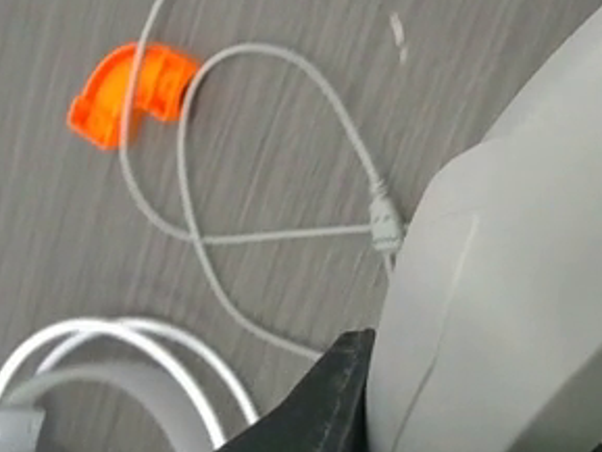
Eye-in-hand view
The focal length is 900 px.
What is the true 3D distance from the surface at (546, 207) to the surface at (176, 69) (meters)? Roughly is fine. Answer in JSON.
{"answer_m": 0.42}
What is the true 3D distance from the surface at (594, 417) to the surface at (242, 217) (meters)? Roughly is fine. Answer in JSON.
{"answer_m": 0.41}
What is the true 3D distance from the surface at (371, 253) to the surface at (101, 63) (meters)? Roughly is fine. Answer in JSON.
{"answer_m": 0.19}
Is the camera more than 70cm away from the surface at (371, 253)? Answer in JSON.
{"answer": false}
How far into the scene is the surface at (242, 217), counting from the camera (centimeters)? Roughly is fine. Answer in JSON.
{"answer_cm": 48}
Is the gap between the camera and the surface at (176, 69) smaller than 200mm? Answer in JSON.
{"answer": false}
